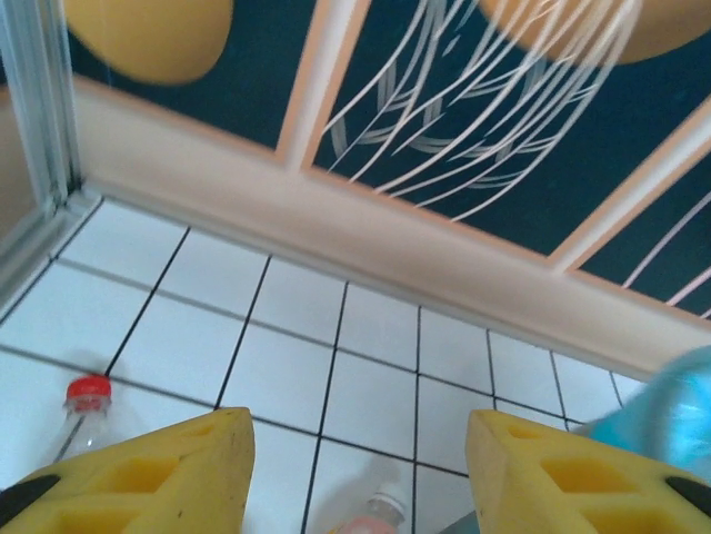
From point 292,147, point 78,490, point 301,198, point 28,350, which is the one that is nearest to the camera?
point 78,490

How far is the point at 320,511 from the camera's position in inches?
14.73

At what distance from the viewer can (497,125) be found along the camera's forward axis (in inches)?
16.84

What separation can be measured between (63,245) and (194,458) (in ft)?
1.540

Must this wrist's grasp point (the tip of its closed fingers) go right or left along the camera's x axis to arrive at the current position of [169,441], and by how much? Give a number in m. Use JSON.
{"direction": "left", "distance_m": 0.033}

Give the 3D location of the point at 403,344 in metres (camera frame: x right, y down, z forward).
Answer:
(0.060, 0.088, 0.522)

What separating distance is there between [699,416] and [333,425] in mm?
304

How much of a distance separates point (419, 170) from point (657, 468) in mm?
433

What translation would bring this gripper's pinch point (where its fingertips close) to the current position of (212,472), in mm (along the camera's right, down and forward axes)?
(-24, -1, -23)

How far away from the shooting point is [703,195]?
453 millimetres

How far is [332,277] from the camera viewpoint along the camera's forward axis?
0.549 meters

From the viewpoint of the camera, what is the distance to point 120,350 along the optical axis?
0.401 meters

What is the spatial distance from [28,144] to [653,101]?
2.036 feet

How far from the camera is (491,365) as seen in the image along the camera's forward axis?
1.798 feet

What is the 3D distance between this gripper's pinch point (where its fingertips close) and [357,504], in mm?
342

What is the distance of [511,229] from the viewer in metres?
0.517

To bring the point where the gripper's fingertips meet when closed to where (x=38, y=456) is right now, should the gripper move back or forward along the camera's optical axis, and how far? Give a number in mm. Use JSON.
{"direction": "forward", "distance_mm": 236}

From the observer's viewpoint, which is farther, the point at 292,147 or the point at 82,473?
the point at 292,147

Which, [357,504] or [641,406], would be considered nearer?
[641,406]

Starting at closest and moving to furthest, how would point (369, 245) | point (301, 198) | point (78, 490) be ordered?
point (78, 490)
point (301, 198)
point (369, 245)

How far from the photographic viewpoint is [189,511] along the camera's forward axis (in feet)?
0.202

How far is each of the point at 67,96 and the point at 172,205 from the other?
152 millimetres

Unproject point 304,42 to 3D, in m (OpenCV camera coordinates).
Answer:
(-0.044, -0.205, 0.395)

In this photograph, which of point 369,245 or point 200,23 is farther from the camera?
point 369,245

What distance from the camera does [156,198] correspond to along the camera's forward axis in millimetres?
534

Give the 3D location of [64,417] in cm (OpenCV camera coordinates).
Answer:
(-23.3, 11.9, 35.1)

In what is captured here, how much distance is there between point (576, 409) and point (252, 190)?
1.589ft
